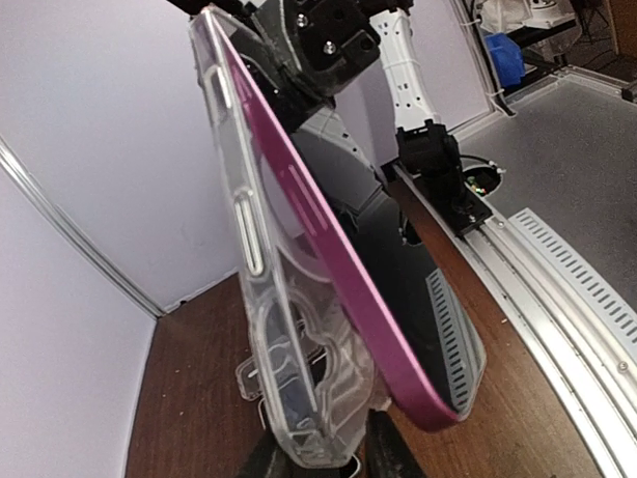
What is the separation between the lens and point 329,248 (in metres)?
0.065

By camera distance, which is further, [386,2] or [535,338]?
[386,2]

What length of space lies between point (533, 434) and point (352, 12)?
1.252 feet

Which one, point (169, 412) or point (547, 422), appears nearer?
point (547, 422)

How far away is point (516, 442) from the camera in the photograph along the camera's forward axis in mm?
263

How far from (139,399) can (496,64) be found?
1151 millimetres

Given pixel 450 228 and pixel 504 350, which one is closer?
pixel 504 350

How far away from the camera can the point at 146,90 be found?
60.4cm

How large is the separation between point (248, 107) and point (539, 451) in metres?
0.363

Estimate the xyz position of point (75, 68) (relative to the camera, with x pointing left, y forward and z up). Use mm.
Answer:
(506, 548, 355)

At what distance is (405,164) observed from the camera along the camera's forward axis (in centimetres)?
51.2

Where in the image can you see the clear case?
[260, 331]

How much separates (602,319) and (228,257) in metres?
0.769

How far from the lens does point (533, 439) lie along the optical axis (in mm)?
254

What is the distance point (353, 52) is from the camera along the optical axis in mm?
178

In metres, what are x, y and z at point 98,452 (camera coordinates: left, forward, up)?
(0.428, 0.494, -0.407)

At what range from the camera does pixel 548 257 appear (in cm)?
38.6

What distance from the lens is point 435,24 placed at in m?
0.591
